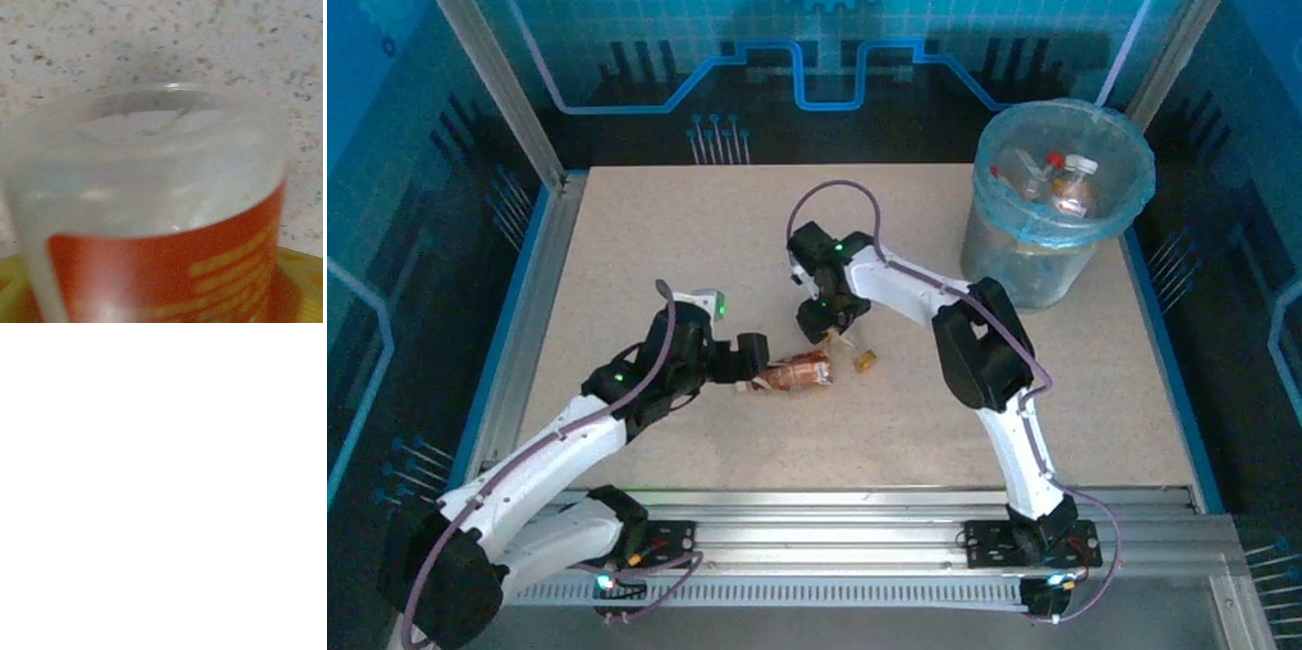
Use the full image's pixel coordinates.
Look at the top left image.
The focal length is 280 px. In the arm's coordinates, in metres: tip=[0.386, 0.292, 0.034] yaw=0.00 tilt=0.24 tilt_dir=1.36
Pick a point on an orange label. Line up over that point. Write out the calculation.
Orange label: at (152, 269)
Spot straight below the gripper: (154, 227)
Gap right in the image ≈ -0.003 m
Gap up in the image ≈ 0.022 m, ignoring height (the point only appears below the landing spot because of the viewpoint)
Image right, in the arm's axes = (cos(yaw), sin(yaw)) = (cos(0.00), sin(0.00)) = (1.000, 0.000)
Image up, in the arm's axes = (-sin(yaw), cos(yaw)) = (0.000, 1.000)
Move = gap right × image right + gap up × image up = -0.003 × (1.000, 0.000) + 0.022 × (0.000, 1.000) = (-0.003, 0.022) m
Goal = tip + move = (0.386, 0.292) + (-0.003, 0.022) = (0.383, 0.314) m
Distance to move = √((-0.003)² + 0.022²) = 0.022 m
Already lined up (within 0.02 m)? 0.022 ≥ 0.02, so no
